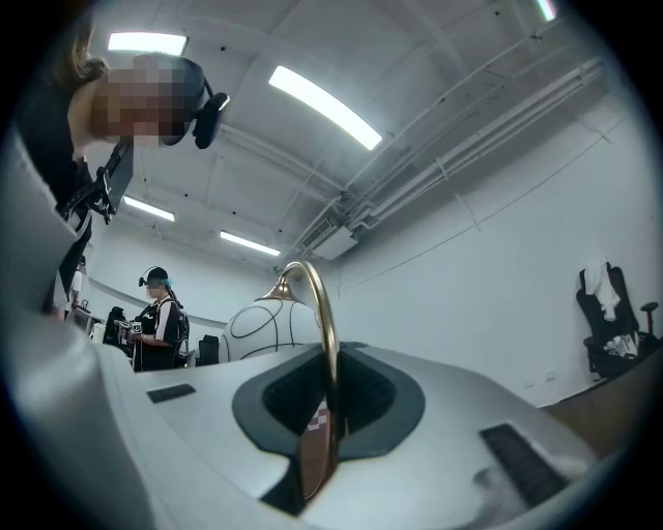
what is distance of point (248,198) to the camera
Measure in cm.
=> ~258.8 cm
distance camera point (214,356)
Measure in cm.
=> ~257.8 cm
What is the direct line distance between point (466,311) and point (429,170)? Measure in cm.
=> ~162.8 cm
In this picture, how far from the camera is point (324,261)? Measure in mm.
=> ~3871 mm
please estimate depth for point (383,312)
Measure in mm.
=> ~2198 mm
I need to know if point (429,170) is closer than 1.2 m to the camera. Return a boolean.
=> False
